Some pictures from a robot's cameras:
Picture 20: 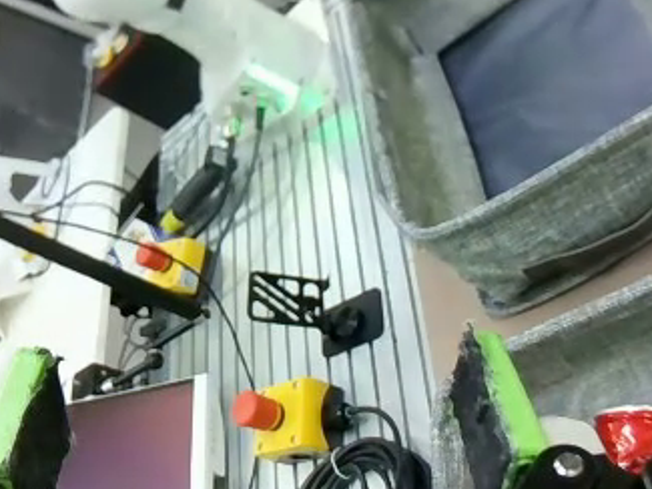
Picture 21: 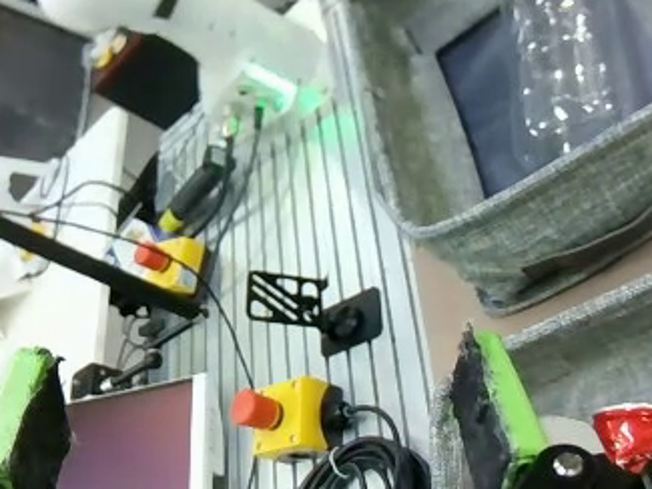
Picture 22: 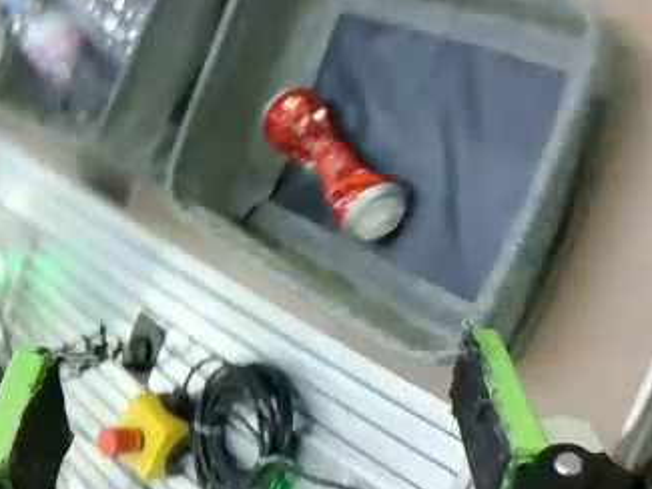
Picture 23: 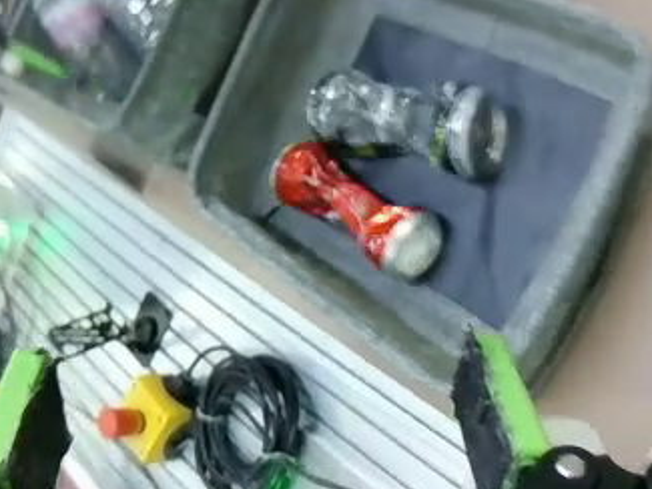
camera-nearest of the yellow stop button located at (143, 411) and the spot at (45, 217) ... The yellow stop button located at (143, 411).
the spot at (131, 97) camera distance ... 54 cm.
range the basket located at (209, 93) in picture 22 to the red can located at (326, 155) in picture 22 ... 11 cm.
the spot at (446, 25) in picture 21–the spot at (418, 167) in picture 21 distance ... 17 cm.
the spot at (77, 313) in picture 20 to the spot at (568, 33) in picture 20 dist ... 84 cm.
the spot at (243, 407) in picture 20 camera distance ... 71 cm.
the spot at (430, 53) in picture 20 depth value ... 61 cm.
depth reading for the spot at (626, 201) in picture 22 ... 42 cm.
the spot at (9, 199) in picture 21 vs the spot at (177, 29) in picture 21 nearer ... The spot at (177, 29) in picture 21.
